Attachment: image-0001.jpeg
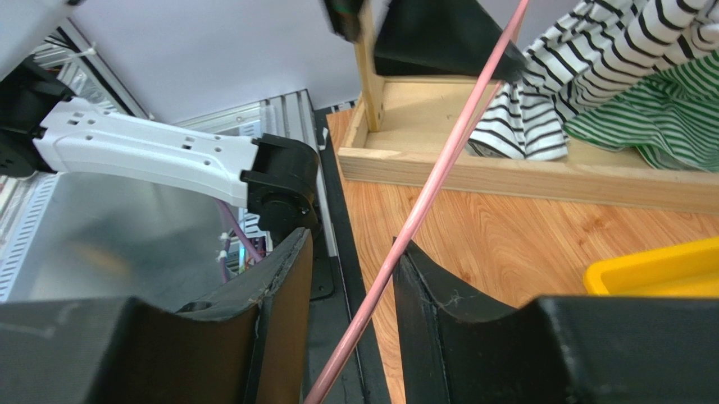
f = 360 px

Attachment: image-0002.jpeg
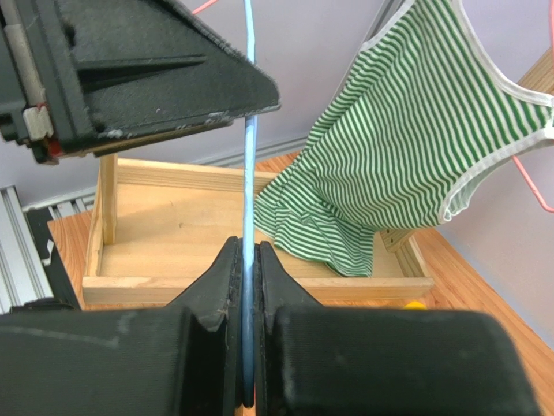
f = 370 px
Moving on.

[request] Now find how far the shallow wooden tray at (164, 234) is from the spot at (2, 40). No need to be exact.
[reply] 20 inches
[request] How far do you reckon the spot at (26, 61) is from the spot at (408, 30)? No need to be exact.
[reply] 22 inches
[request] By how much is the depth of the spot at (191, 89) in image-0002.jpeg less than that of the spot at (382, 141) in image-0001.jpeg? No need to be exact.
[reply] 17 inches
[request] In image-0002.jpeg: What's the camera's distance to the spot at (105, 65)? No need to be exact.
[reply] 4 inches
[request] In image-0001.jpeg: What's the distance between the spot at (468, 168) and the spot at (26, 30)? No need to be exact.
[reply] 17 inches
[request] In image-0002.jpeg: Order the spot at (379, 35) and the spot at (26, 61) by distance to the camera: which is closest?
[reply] the spot at (26, 61)
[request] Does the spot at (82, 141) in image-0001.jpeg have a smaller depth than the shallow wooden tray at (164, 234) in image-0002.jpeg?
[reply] yes
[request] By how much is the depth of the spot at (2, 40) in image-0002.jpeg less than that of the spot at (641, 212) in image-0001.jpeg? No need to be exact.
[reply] 13 inches
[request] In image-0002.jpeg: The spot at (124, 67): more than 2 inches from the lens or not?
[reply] yes
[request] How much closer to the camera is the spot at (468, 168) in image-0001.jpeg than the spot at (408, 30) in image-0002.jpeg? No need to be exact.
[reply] 4 inches
